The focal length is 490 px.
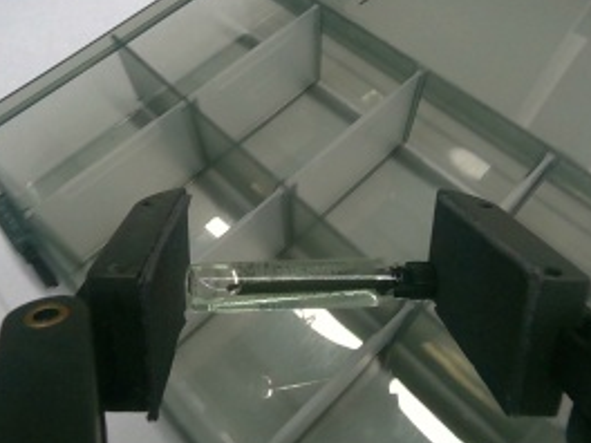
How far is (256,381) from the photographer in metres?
0.158

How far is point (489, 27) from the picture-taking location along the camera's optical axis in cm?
22.6

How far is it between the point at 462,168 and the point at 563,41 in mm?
87

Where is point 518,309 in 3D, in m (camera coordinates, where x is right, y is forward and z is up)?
(0.033, 0.075, -0.013)

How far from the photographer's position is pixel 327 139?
0.200 m

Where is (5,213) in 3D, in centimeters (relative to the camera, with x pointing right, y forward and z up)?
(-9.3, 14.9, 0.2)

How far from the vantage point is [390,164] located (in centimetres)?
19.2

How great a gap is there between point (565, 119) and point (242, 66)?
0.435 ft

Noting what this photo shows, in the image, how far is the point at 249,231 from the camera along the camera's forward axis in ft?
0.477

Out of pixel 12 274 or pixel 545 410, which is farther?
pixel 12 274

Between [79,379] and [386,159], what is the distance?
0.156 metres

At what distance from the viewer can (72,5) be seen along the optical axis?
245 millimetres

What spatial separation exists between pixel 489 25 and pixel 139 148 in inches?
6.70

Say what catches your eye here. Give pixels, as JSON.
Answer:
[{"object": "small glass vial", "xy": [296, 278]}]

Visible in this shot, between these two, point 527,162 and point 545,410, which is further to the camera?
point 527,162

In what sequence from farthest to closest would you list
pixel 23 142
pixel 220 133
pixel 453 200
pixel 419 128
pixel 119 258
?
1. pixel 419 128
2. pixel 23 142
3. pixel 220 133
4. pixel 453 200
5. pixel 119 258

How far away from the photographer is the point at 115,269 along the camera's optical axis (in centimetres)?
7.0

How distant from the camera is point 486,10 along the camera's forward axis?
231mm
